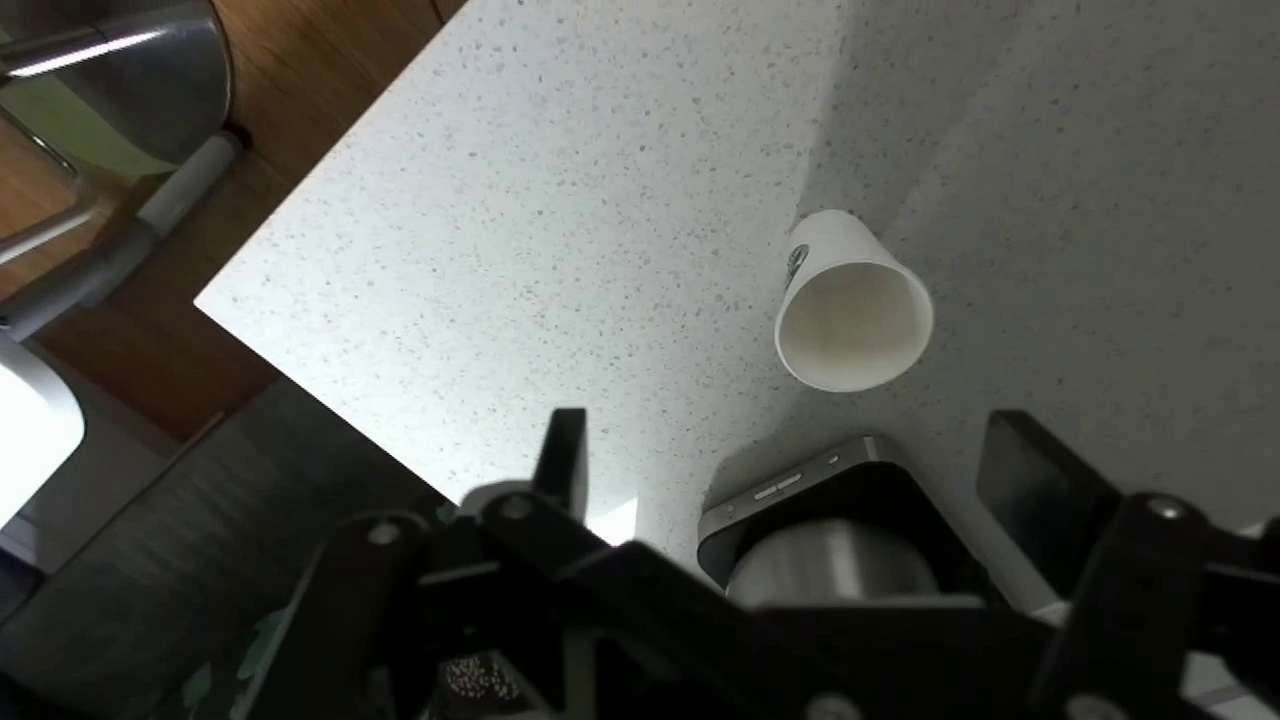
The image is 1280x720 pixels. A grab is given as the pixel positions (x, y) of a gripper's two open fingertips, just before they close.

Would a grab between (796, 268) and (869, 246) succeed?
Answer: No

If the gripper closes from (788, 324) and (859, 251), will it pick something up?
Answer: No

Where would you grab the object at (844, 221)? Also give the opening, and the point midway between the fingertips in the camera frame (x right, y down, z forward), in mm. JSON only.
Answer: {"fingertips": [[761, 318], [923, 266]], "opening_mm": 90, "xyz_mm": [107, -38, 404]}

